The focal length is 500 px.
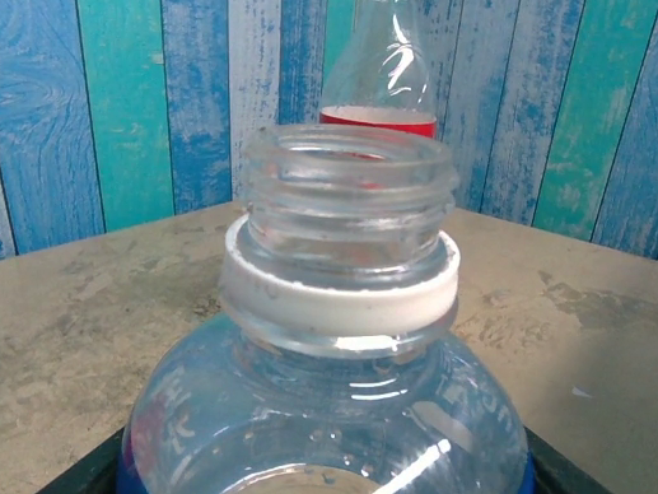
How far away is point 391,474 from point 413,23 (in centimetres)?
26.4

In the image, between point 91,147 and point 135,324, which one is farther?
point 91,147

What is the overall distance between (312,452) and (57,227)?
1.738ft

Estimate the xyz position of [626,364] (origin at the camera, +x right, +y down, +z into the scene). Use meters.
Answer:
(0.226, 0.090, 0.377)

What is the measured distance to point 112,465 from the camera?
0.07m

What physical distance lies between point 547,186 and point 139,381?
60.8cm

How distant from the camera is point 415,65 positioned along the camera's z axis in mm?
274

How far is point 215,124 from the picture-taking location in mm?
644

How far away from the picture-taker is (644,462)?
0.28m

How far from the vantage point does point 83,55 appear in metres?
0.49

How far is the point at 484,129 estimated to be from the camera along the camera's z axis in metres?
0.74

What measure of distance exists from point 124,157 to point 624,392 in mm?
523

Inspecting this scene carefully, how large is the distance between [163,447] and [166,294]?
37.4 cm

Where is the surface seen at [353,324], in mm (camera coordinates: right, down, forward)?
(3, 10, 64)

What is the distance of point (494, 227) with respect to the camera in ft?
2.16

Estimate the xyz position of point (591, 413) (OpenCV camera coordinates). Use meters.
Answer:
(0.170, 0.108, 0.320)

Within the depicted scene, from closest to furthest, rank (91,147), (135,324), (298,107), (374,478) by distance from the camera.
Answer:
(374,478), (135,324), (91,147), (298,107)

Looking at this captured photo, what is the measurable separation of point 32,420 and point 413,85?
0.28 m

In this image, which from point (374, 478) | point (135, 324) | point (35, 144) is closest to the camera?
point (374, 478)

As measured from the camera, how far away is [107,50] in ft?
1.67

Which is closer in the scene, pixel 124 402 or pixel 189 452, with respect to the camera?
pixel 189 452

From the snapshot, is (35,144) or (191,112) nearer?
(35,144)

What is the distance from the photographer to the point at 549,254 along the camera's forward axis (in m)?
0.58
